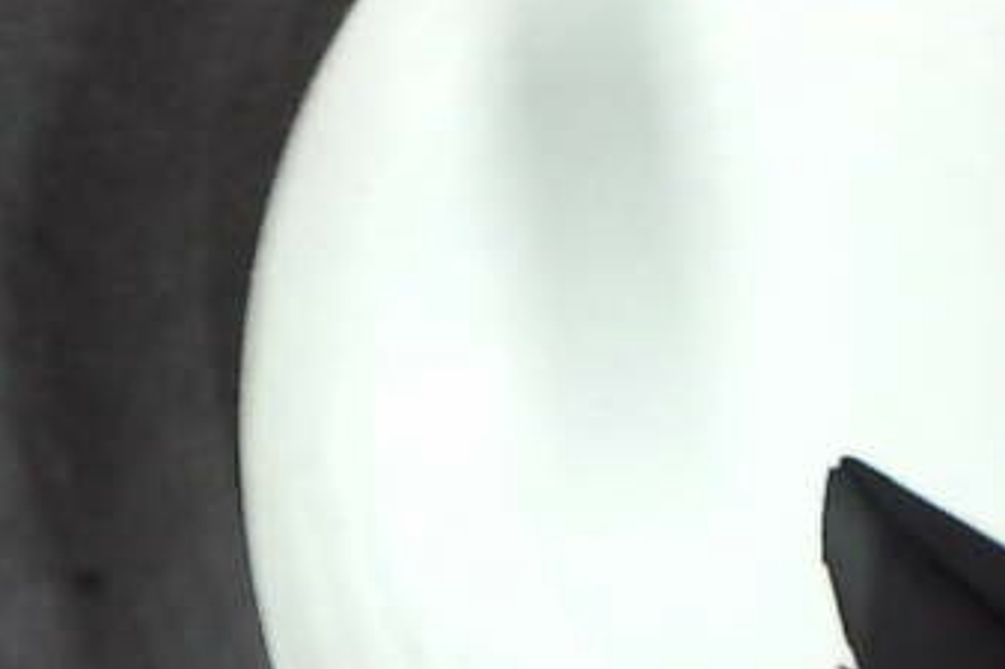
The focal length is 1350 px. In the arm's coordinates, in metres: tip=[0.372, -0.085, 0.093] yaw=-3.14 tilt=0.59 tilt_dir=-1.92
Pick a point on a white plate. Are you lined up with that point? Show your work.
White plate: at (839, 90)
Going straight down, the gripper lands at: (313, 485)
Gap right in the picture: about 0.088 m
Gap up in the picture: about 0.061 m
Picture right, in the arm's axes = (cos(yaw), sin(yaw)) = (cos(-3.14), sin(-3.14)) = (-1.000, -0.002)
Picture up, in the arm's axes = (-sin(yaw), cos(yaw)) = (0.002, -1.000)
Move = gap right * picture right + gap up * picture up = 0.088 * (-1.000, -0.002) + 0.061 * (0.002, -1.000) = (-0.088, -0.061) m
Target = tip + move = (0.372, -0.085) + (-0.088, -0.061) = (0.284, -0.146) m
Distance to move = sqrt((-0.088)^2 + (-0.061)^2) = 0.107 m
Lined up (within 0.02 m)? 0.107 >= 0.02, so no
